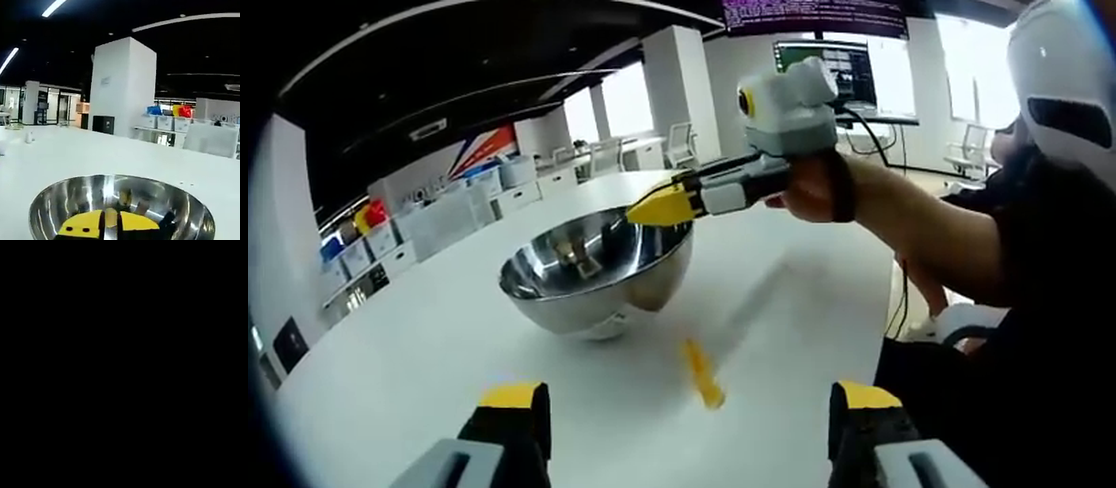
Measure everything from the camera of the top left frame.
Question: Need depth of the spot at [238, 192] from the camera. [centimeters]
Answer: ~37.0 centimeters.

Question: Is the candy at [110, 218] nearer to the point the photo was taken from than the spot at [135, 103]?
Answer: Yes.

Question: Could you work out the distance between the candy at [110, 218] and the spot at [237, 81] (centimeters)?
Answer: ~617.1 centimeters.

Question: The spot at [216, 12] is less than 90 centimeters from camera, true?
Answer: No.

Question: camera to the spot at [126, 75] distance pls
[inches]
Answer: ~115.5 inches.

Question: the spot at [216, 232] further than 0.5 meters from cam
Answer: No.

